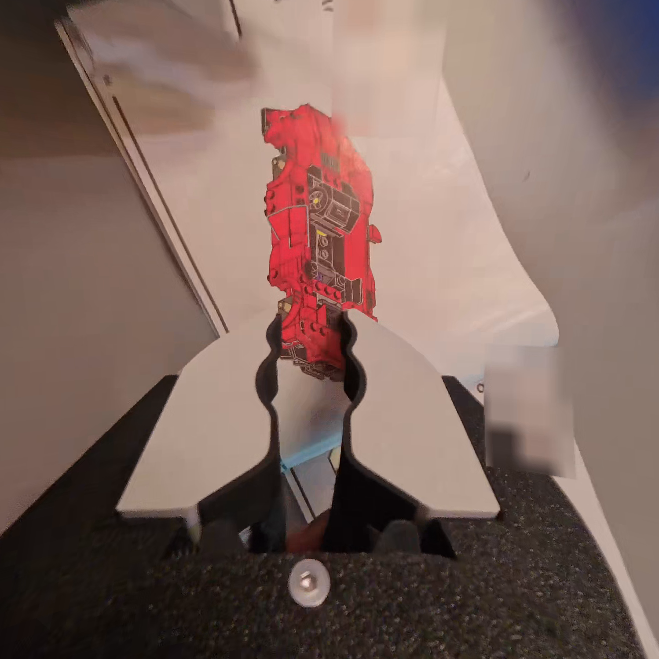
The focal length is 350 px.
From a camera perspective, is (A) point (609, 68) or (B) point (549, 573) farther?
(A) point (609, 68)

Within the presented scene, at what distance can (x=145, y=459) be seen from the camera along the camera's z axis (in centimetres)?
6.9

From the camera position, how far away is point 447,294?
0.158 m

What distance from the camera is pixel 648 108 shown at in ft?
0.547

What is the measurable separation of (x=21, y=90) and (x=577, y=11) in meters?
0.231

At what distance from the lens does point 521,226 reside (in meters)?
0.162

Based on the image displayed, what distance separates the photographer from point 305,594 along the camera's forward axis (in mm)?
51

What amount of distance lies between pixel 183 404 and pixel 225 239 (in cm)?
8.3

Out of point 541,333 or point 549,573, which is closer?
point 549,573

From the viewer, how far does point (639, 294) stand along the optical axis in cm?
16.9

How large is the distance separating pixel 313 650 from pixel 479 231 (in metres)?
0.158

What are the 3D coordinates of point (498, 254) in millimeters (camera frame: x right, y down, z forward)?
(74, -33, 161)

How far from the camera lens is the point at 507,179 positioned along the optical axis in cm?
16.0

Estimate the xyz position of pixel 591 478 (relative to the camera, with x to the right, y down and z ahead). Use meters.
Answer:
(0.121, 0.070, 0.169)

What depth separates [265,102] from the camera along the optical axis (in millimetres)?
146

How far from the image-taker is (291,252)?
0.149 metres

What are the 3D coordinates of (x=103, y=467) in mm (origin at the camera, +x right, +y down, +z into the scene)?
(-45, 27, 67)

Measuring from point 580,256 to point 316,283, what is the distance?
0.120 m

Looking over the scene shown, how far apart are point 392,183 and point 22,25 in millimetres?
155

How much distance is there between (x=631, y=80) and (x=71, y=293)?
0.256 m
